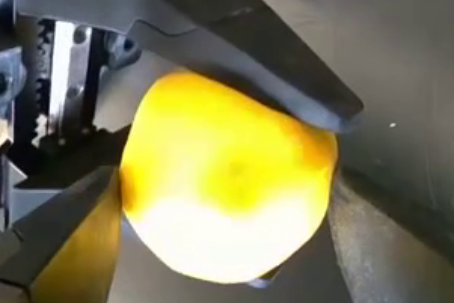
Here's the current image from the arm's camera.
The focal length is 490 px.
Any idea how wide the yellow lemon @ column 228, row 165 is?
4.4 centimeters
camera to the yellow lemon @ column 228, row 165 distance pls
9.6 centimeters
